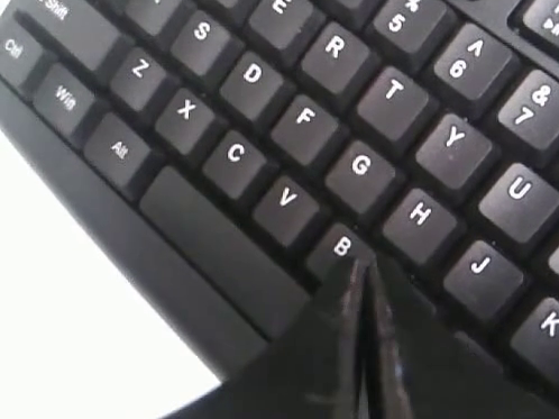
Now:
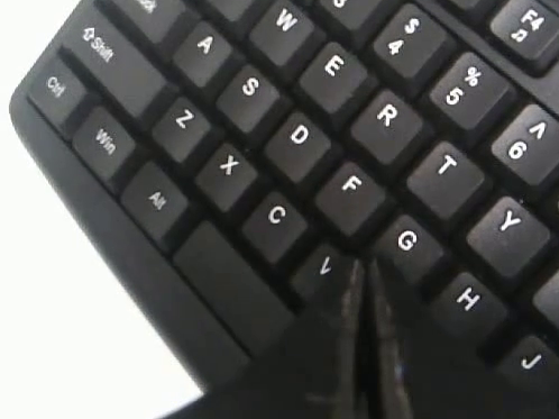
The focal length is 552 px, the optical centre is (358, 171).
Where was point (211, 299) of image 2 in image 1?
[178, 240]
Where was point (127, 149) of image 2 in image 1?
[87, 104]
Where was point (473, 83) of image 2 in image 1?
[413, 9]
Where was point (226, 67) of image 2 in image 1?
[177, 15]
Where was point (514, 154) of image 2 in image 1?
[455, 73]
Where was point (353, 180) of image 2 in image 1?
[306, 112]
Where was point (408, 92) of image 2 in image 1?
[353, 24]
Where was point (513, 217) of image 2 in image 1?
[457, 132]
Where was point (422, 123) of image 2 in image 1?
[368, 51]
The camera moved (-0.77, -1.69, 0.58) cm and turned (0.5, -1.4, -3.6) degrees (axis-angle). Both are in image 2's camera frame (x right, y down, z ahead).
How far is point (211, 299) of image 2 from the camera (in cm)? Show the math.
In image 1: (178, 240)
Lens distortion: small
Without the rotation = (178, 240) rotated by (-0.5, 1.4, 3.6) degrees = (189, 233)
Parallax in y = 233 - 299 = -66 px
Pixels from centre = 233 - 171 = 62 px
Depth = (focal length · move down - pixels from centre · move ahead) / parallax = (552 · (-1.69) - 62 · 0.58) / (-66) = (-932.88 - 35.96) / (-66) = -968.84 / (-66) = 14.7 cm
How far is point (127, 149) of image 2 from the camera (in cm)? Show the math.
In image 1: (87, 104)
Lens distortion: small
Without the rotation = (87, 104) rotated by (-0.5, 1.4, 3.6) degrees = (108, 93)
Parallax in y = 93 - 149 = -56 px
Pixels from centre = 93 - 171 = -78 px
Depth = (focal length · move down - pixels from centre · move ahead) / parallax = (552 · (-1.69) - (-78) · 0.58) / (-56) = (-932.88 - (-45.24)) / (-56) = -887.64 / (-56) = 15.9 cm
